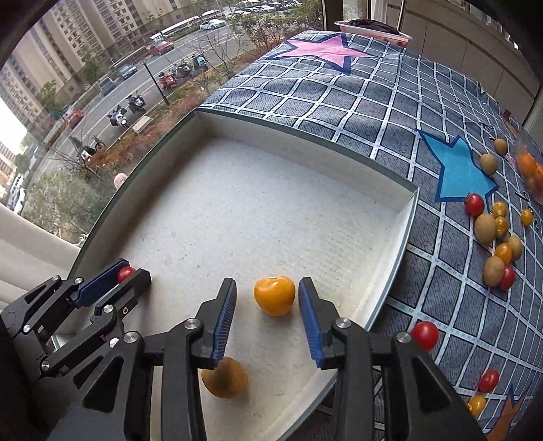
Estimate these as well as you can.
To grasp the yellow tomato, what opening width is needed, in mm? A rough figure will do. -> 22mm
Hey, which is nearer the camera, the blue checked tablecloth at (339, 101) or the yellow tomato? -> the yellow tomato
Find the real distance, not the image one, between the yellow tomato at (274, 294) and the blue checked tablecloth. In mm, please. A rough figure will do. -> 225mm
